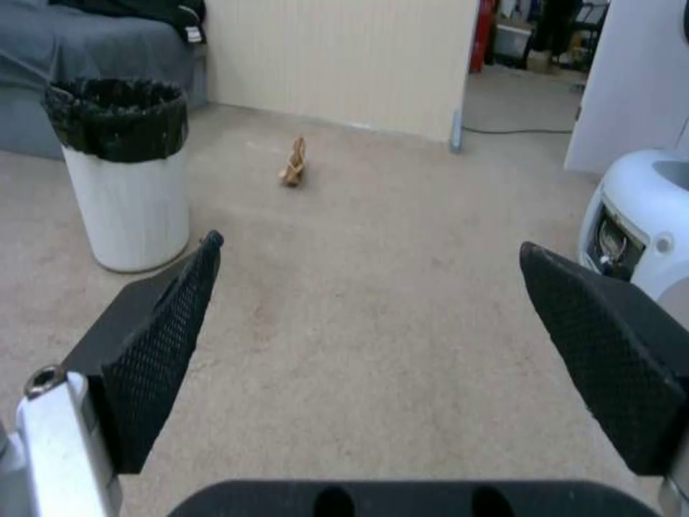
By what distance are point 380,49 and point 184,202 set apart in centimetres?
107.4

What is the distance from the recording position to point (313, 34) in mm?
1533

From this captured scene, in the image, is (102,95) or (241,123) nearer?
(102,95)

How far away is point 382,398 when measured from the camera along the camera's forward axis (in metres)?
0.536

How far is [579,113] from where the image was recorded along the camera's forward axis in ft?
4.542

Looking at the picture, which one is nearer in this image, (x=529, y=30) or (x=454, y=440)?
(x=454, y=440)

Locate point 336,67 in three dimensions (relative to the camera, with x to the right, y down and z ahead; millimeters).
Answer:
(-40, -644, 1567)

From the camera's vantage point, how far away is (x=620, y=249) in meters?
0.678

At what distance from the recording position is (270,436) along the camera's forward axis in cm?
47.5

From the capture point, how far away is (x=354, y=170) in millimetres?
1231

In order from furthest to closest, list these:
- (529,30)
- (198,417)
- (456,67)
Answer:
(529,30) → (456,67) → (198,417)

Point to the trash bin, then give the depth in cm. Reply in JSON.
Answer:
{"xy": [128, 194], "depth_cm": 64.4}

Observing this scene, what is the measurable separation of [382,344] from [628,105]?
53.33 inches

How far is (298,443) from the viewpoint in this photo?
18.62 inches

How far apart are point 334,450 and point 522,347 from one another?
390 mm

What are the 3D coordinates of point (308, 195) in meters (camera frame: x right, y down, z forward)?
(-0.112, -0.143, 1.050)

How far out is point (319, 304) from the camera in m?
0.688

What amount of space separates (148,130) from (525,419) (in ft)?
2.376
